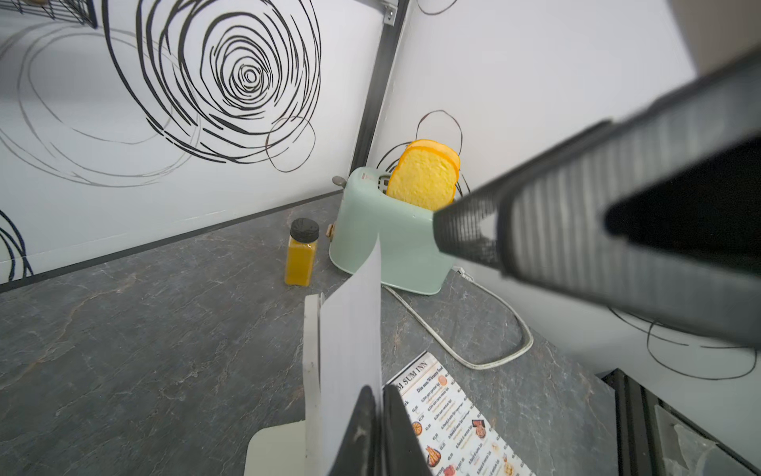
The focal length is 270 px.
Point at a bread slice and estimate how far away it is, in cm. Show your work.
Position in the image: (424, 179)
Edge pixels: (397, 164), (456, 183)
Size in the image = √((456 - 397)² + (183 - 164)²) = 62 px
Physical size ≈ 9.9 cm
Depth = focal length × physical size / size in the image = 270 × 9.9 / 62 = 43.1 cm
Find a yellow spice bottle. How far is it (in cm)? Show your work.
Position in the image: (305, 229)
Edge pixels: (297, 284), (306, 218)
Size in the image = √((306 - 297)² + (284 - 218)²) = 67 px
Physical size ≈ 10.8 cm
Depth = focal length × physical size / size in the image = 270 × 10.8 / 67 = 43.5 cm
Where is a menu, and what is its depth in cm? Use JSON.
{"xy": [463, 448], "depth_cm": 34.0}
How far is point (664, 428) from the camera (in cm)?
44.6
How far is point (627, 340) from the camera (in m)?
0.505
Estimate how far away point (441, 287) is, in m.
0.560
